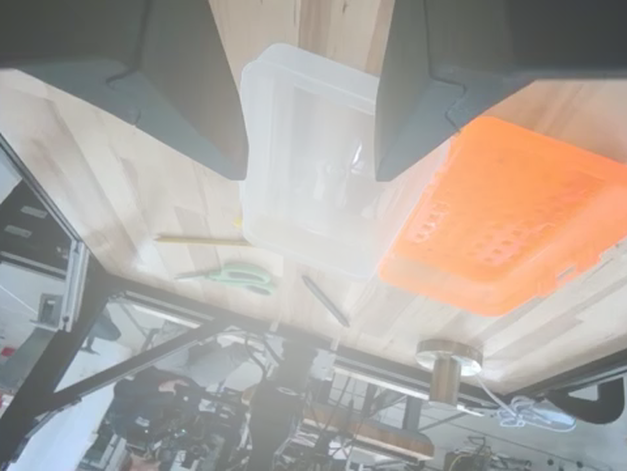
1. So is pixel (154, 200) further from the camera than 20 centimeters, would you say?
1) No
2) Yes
2)
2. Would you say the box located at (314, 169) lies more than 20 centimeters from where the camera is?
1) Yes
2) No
1)
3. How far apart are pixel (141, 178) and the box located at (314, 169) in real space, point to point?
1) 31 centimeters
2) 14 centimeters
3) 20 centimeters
3)
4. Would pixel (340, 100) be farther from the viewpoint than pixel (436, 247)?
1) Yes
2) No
2)
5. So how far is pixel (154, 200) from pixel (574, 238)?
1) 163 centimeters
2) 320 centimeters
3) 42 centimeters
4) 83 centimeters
3)
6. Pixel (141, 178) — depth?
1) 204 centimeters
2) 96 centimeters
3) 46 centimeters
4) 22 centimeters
3)
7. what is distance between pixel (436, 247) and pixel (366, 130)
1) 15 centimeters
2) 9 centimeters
1)
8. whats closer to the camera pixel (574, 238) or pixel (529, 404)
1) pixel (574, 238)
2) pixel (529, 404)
1)
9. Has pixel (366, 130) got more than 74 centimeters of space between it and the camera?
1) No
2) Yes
1)
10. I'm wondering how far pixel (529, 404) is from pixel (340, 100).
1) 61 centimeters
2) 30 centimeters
1)
